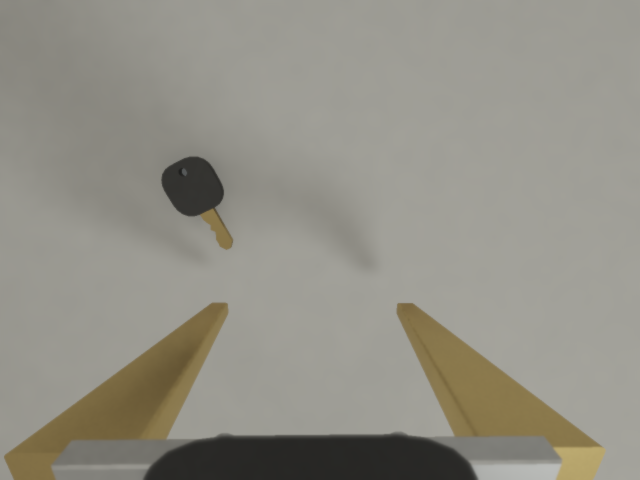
Q: I'd like to know which is nearer the camera: the key near (x=197, y=194) or the point at (x=20, y=333). Tell me briefly.
A: Looks like the key near (x=197, y=194).
Q: Which is nearer to the camera, would you say: the point at (x=425, y=86) or the point at (x=569, y=329)? Tell me briefly.
A: The point at (x=425, y=86), by the look of it.
Q: So how far is the key near (x=197, y=194) from the point at (x=550, y=376) in m? Answer in a sentence.
A: It comes to 0.224 metres.
Q: Depth estimate for the point at (x=550, y=376), please. Give it in m. Answer in a sentence.
A: It's about 0.170 metres away.
